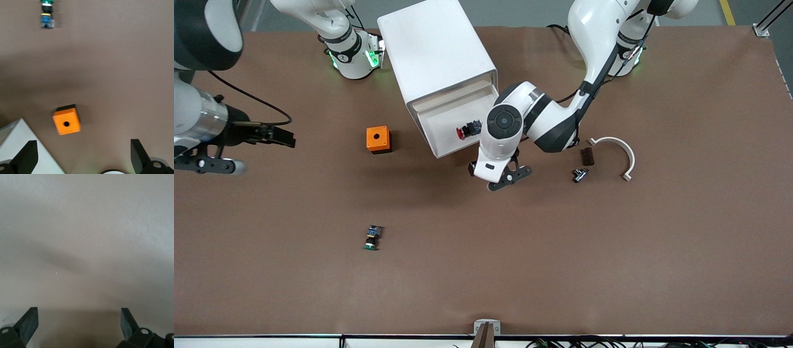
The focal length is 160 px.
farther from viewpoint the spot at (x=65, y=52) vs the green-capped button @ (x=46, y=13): the spot at (x=65, y=52)
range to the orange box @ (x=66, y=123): 22.0 inches
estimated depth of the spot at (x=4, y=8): 19.0 inches
